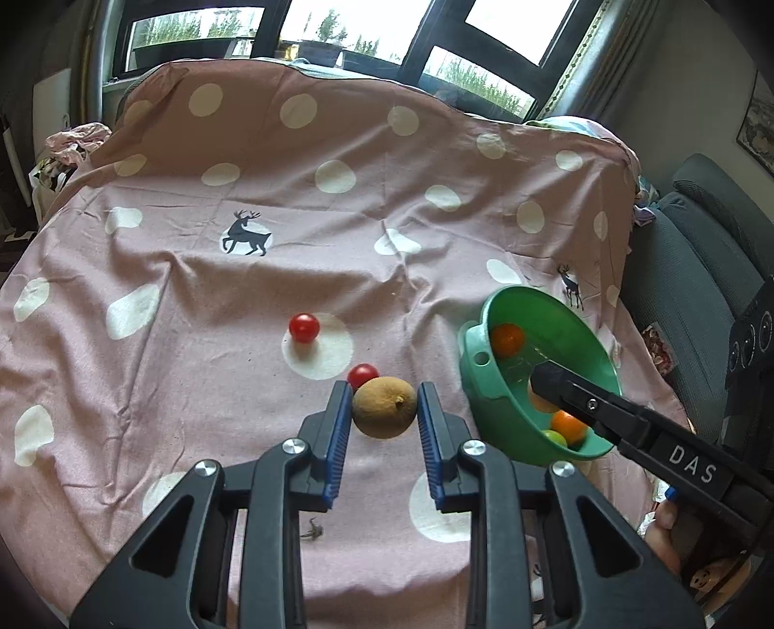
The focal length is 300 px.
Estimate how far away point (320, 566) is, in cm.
14.1
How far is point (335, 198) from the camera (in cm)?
42.9
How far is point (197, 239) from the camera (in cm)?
30.4
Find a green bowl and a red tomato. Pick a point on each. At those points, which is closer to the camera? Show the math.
Green bowl: at (509, 422), depth ≈ 21.2 cm
Red tomato: at (305, 326), depth ≈ 26.1 cm
Comparison: 21.2 < 26.1
Closer to the camera: green bowl
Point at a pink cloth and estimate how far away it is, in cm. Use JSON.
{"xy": [149, 357], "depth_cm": 18.3}
